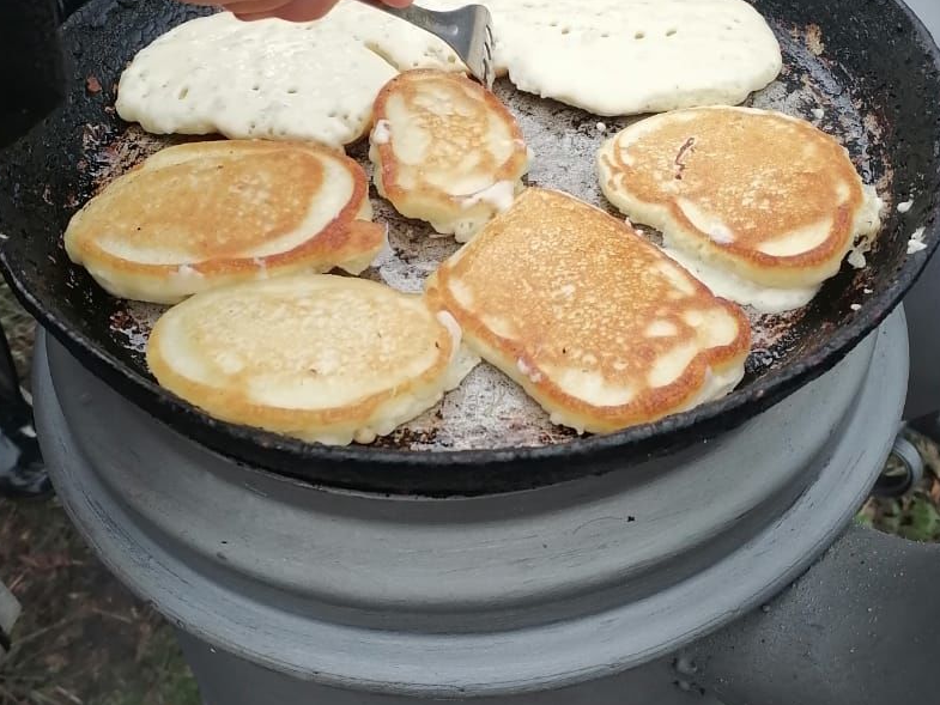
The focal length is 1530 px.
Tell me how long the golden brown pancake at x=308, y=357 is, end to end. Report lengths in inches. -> 4.3 inches
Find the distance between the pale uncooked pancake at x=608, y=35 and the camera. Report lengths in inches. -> 24.7 inches
